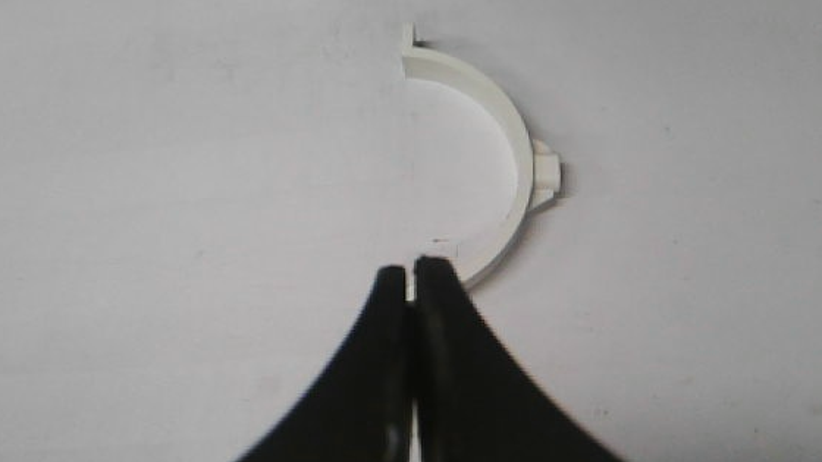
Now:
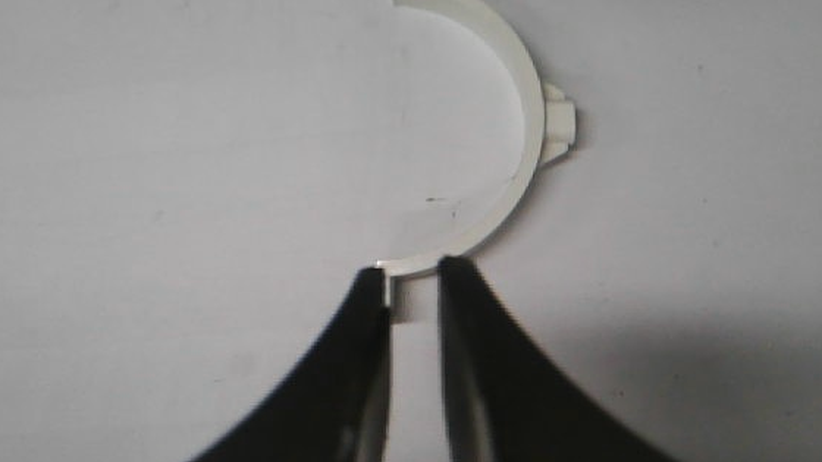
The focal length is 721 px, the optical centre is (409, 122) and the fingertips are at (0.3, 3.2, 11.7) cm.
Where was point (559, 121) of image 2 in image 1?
[546, 171]
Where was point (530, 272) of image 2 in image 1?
[522, 304]
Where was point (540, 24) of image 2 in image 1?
[531, 91]
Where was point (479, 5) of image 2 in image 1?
[478, 75]
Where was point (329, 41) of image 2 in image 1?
[349, 108]
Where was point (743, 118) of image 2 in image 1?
[707, 171]
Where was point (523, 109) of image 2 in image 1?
[515, 164]
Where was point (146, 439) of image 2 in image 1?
[184, 454]
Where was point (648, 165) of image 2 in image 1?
[625, 211]
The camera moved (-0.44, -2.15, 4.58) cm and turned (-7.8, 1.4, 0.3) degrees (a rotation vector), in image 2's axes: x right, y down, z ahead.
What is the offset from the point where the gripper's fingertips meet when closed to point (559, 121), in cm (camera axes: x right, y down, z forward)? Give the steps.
Match in image 1: (546, 171)
Lens distortion: small
With the camera's turn undone = (546, 171) rotated by (7.8, -1.4, -0.3) degrees = (528, 72)
Shift in y = 72 − 121 = -49 px
Pixels from centre = 72 − 122 = -50 px
Depth = (focal length × move down − pixels from centre × move ahead) ÷ shift = (721 × (-2.15) − (-50) × 4.58) ÷ (-49) = (-1550.15 − (-229)) ÷ (-49) = -1321.15 ÷ (-49) = 27.0 cm
Right of the camera = (x − centre x) × depth ÷ focal length = (559 − 409) × 27.0 ÷ 721 = 5.6 cm
Down from the camera = (y − centre y) × depth ÷ focal length = (121 − 122) × 27.0 ÷ 721 = 0.0 cm
From the fingertips = (right, down, depth) − fingertips = (5.6, 0.0, 27.0) − (0.3, 3.2, 11.7) = (5.3, -3.2, 15.3) cm
Between the fingers? no
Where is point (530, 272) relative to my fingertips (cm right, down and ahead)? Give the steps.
Match in image 1: (522, 304)
Lens distortion: small
With the camera's turn undone = (522, 304) rotated by (7.8, -1.4, -0.3) degrees = (502, 201)
Shift in y = 201 − 272 = -71 px
Pixels from centre = 201 − 122 = 79 px
Depth = (focal length × move down − pixels from centre × move ahead) ÷ shift = (721 × (-2.15) − 79 × 4.58) ÷ (-71) = (-1550.15 − 361.82) ÷ (-71) = -1911.97 ÷ (-71) = 26.9 cm
Right of the camera = (x − centre x) × depth ÷ focal length = (530 − 409) × 26.9 ÷ 721 = 4.5 cm
Down from the camera = (y − centre y) × depth ÷ focal length = (272 − 122) × 26.9 ÷ 721 = 5.6 cm
From the fingertips = (right, down, depth) − fingertips = (4.5, 5.6, 26.9) − (0.3, 3.2, 11.7) = (4.2, 2.4, 15.2) cm
Between the fingers? no
